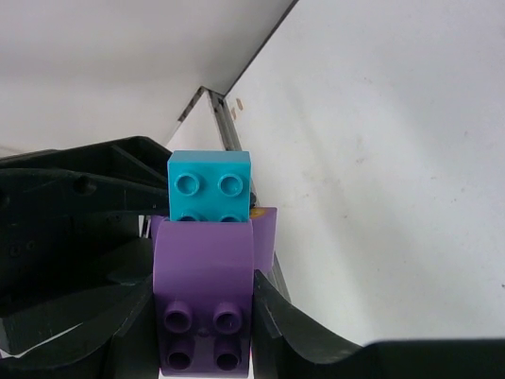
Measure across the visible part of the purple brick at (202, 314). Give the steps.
Physical span: about 5.2 cm
Opposite edges: (202, 374), (203, 222)
Span in pixels = sqrt((203 - 202)^2 + (374 - 222)^2) = 152 px
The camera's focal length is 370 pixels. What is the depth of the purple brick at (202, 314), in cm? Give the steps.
Distance = focal length * physical span / span in pixels = 370 * 5.2 / 152 = 12.7 cm
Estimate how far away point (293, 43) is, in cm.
52.7
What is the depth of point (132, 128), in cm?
76.4
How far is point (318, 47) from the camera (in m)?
0.486
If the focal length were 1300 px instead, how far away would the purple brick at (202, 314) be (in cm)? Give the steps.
Distance = focal length * physical span / span in pixels = 1300 * 5.2 / 152 = 44.5 cm
